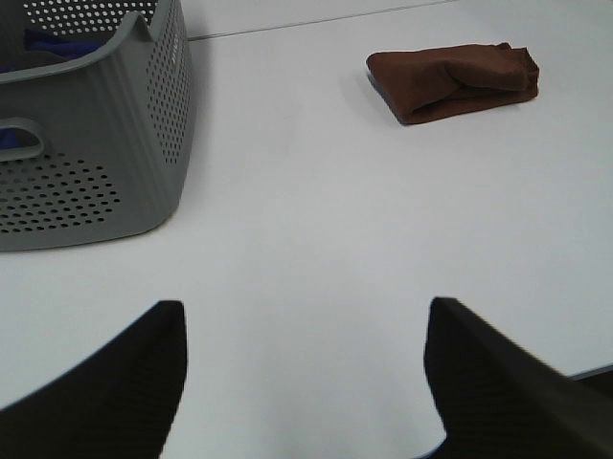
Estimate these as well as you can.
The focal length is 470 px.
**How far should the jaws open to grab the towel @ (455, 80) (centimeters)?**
about 8.5 cm

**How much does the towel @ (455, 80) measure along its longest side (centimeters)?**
about 18.8 cm

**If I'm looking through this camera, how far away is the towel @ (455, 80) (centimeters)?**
about 53.8 cm

